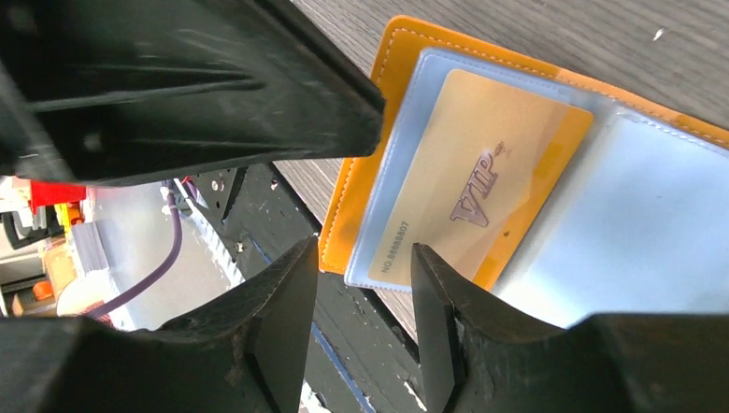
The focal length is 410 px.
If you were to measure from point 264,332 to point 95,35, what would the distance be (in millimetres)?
72

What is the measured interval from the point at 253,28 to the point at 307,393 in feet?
0.916

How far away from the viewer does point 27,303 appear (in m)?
3.208

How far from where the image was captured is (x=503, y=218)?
0.495 ft

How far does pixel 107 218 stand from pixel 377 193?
0.623 metres

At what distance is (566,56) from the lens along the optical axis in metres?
0.143

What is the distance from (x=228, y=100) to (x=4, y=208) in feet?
4.391

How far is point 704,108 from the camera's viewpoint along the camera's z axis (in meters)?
0.119

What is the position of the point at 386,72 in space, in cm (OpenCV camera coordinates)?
(0.7, -4.0, 12.2)

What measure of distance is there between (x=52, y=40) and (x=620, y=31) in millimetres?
159

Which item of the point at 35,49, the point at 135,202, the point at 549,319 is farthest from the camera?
the point at 135,202

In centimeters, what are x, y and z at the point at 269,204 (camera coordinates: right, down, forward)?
(-7.0, -0.2, 29.7)

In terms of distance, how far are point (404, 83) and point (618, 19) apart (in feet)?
0.248

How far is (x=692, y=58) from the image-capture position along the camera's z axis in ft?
0.392

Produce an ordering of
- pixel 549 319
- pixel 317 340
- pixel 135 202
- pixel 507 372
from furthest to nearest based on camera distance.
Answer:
1. pixel 135 202
2. pixel 317 340
3. pixel 549 319
4. pixel 507 372

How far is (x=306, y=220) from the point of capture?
0.882ft

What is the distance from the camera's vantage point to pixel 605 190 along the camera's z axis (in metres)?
0.138

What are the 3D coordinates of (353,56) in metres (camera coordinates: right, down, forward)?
(-0.006, -0.080, 0.215)

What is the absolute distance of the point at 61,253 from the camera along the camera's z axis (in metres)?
2.616

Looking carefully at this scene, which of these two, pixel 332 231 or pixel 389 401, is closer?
pixel 332 231

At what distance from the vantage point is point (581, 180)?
0.142 m

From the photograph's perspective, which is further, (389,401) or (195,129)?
(389,401)

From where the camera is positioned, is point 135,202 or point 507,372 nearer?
point 507,372
